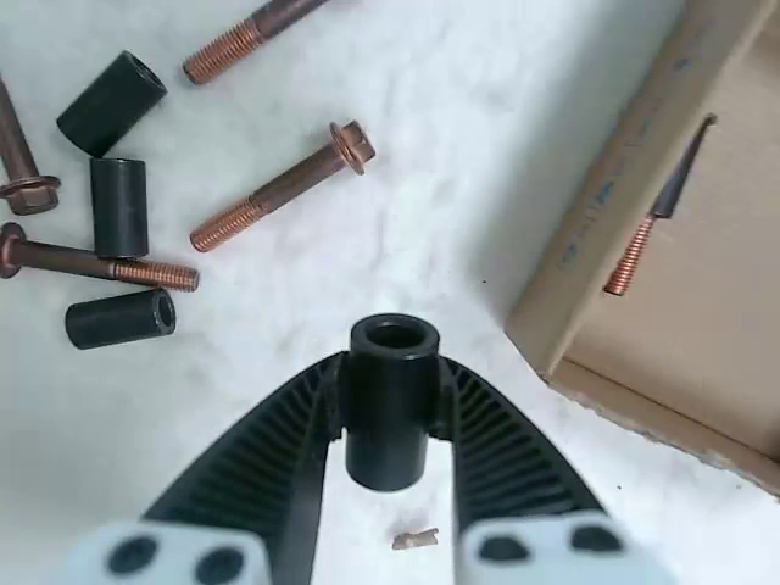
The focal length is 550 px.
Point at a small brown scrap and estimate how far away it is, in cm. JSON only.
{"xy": [414, 536], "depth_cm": 23.0}
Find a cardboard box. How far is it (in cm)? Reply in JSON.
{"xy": [609, 207], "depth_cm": 17.7}
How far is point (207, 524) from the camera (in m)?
0.082
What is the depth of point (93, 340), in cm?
20.0
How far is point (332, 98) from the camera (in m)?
0.198
